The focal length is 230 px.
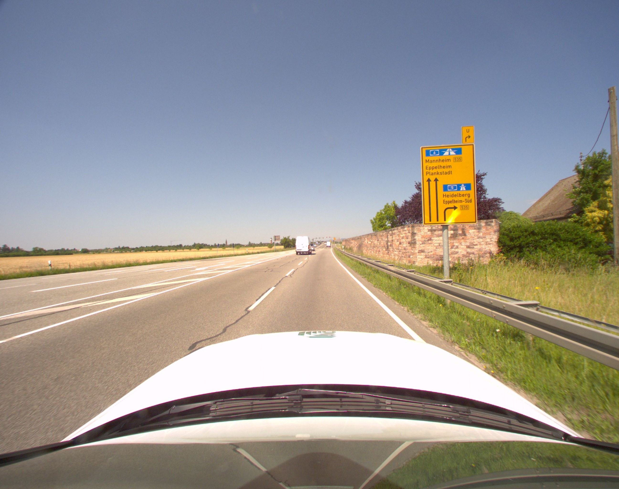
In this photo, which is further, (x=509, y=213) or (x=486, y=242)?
(x=509, y=213)

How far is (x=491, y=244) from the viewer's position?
11476mm

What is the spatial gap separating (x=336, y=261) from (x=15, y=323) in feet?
57.0

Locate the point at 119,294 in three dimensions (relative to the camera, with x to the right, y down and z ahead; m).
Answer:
(-6.02, 1.58, 7.15)

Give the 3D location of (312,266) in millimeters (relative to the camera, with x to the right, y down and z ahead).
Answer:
(-54, 1581, 15734)

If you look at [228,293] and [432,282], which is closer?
[432,282]

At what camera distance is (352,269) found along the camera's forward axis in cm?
1403

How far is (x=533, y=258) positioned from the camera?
9939mm

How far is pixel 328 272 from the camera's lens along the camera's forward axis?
40.6ft

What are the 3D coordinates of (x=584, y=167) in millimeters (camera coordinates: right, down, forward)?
(17281, -4741, 14765)

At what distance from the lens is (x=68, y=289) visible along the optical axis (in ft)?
26.8

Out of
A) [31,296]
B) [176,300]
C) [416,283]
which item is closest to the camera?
[416,283]

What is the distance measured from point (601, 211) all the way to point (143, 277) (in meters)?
21.5

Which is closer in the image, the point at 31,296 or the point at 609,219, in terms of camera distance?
the point at 31,296

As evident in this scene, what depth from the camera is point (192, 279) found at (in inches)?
412

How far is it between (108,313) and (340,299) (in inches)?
216

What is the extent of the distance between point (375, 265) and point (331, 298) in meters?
4.37

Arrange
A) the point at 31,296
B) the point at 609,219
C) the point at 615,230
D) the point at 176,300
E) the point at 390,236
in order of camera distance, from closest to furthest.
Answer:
the point at 176,300
the point at 31,296
the point at 615,230
the point at 609,219
the point at 390,236

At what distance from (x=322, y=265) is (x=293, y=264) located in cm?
211

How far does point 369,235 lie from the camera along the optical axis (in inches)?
886

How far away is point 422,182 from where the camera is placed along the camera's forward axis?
8613mm

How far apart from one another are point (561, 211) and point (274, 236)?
68681 millimetres

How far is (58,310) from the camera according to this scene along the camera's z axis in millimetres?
5519
